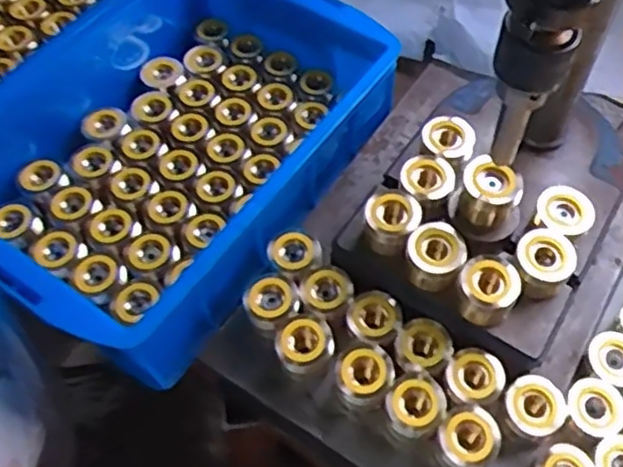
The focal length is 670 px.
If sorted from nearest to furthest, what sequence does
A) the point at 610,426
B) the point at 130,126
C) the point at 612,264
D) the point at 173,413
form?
the point at 610,426 < the point at 612,264 < the point at 130,126 < the point at 173,413

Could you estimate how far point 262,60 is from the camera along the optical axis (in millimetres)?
653

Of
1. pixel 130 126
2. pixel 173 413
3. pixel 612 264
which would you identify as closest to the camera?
pixel 612 264

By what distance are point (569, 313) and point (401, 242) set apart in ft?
0.49

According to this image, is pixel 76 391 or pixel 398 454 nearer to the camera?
pixel 398 454

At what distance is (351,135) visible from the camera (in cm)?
62.0

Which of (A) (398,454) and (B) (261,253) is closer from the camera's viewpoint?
(A) (398,454)

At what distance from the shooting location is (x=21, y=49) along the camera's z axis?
61.9cm

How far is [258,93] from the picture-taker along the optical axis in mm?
634

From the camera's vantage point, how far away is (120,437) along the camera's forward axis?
82.7 cm

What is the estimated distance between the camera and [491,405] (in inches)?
19.03

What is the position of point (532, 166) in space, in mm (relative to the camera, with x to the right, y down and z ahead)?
(183, -55, 536)

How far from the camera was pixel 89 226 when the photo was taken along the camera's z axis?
0.56 meters

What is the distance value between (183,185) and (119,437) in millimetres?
386

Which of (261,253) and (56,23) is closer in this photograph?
(261,253)

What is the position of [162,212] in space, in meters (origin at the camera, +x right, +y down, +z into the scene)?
(-0.123, -0.019, 0.579)

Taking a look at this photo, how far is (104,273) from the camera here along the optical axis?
54.7 centimetres

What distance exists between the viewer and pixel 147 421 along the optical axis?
2.758 ft

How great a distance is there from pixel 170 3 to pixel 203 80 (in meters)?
0.08

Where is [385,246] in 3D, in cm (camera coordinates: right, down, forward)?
(5.6, 0.9, 49.6)

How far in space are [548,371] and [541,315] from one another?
0.180 ft

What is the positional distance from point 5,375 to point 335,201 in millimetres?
279

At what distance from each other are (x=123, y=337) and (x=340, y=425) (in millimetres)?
166
